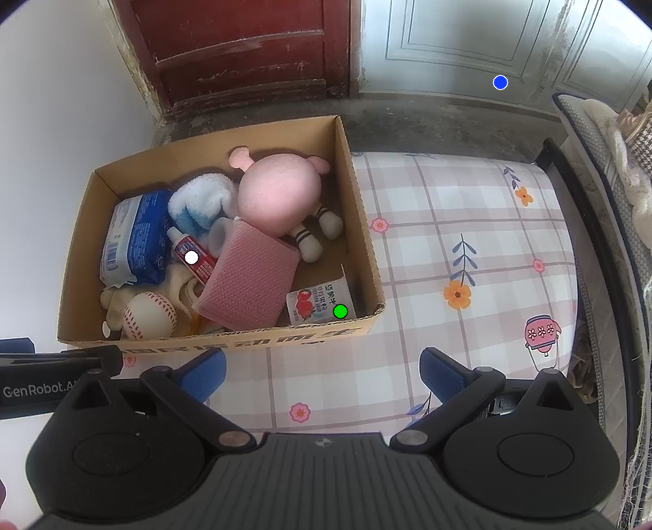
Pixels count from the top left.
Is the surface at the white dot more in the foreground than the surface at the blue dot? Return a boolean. true
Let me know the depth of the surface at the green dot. Estimated at 27.5 cm.
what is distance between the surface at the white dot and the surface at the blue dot Somewhere around 135.9 cm.
